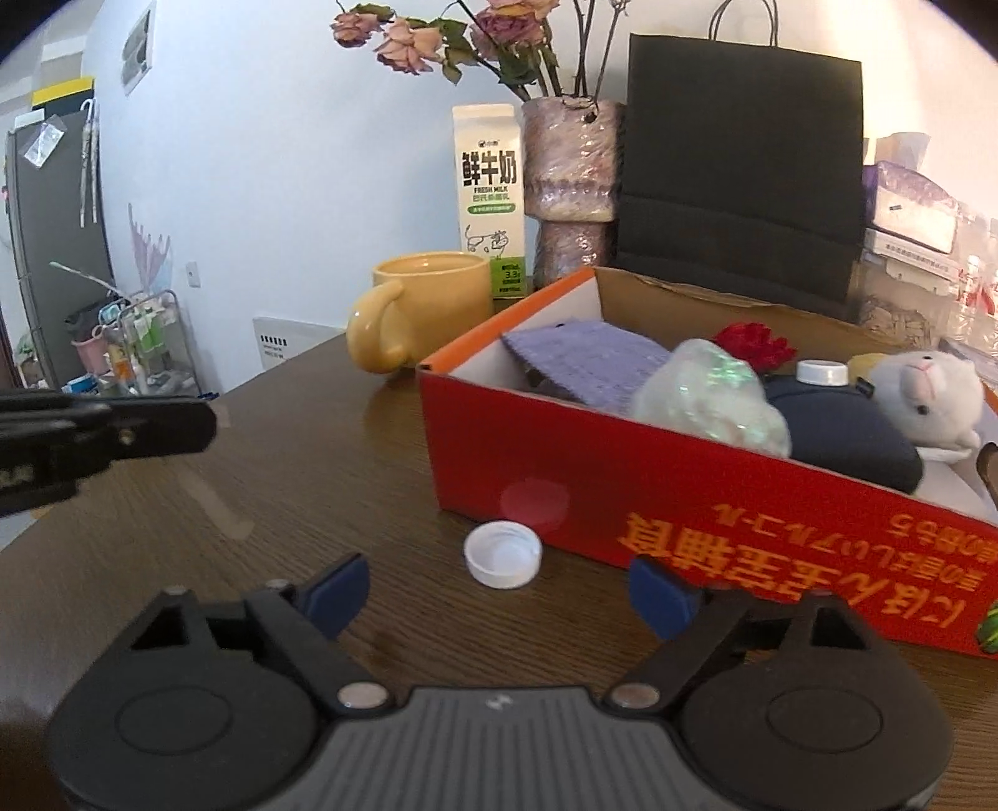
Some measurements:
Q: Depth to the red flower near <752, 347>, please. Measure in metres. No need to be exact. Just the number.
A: 0.23
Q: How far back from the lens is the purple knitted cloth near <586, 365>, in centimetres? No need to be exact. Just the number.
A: 22
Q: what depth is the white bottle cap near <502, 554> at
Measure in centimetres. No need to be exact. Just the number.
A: 18
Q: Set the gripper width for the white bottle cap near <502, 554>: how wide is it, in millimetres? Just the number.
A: 31
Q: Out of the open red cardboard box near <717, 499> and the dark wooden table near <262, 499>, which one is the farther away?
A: dark wooden table
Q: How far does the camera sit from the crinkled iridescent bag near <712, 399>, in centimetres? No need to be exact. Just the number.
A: 15
